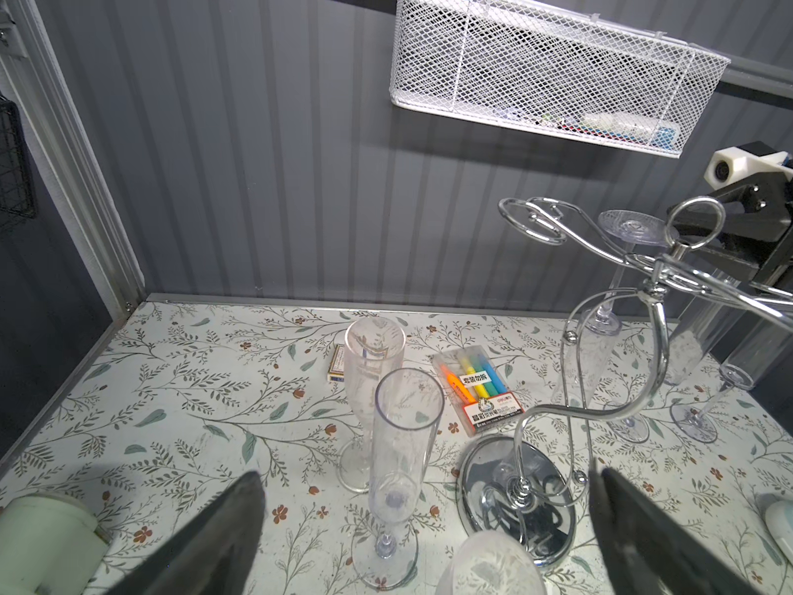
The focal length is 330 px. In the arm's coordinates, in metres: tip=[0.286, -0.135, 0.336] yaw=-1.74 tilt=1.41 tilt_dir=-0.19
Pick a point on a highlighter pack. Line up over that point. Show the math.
Highlighter pack: at (485, 403)
Spot straight below the gripper: below the picture
Error right in the picture ≈ 0.142 m
Error up in the picture ≈ 0.275 m
Picture right, in the arm's axes = (cos(yaw), sin(yaw)) = (cos(-1.74), sin(-1.74)) = (-0.168, -0.986)
Picture up, in the arm's axes = (-sin(yaw), cos(yaw)) = (0.986, -0.168)
Move = error right · picture right + error up · picture up = 0.142 · (-0.168, -0.986) + 0.275 · (0.986, -0.168) = (0.247, -0.186) m
Goal = tip + move = (0.286, -0.135) + (0.247, -0.186) = (0.533, -0.321) m
Length of the move = √(0.247² + (-0.186)²) = 0.309 m
Lined up already (within 0.02 m)? 0.309 ≥ 0.02, so no
